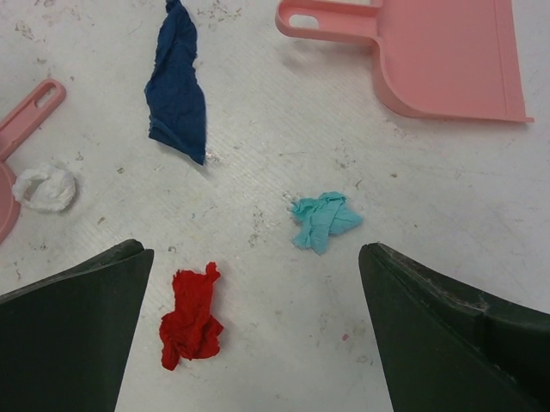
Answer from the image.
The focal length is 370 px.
How far does the camera sit from the paper scraps located at column 192, row 320? [millimetres]
Answer:
275 mm
depth of pixel column 508, row 177
[millimetres]
Answer:
301 mm
What's the depth to pixel column 183, row 164? [millimetres]
Answer:
301 mm
200 mm — is pixel column 247, row 225 closer than that to the camera? Yes or no?
Answer:
No
What's the spatial distance between pixel column 508, row 177 and pixel column 332, row 361? [millimetres]
Answer:
200 mm
Is pixel column 369, row 275 more in the foreground than pixel column 210, row 144? Yes or no?
Answer:
Yes
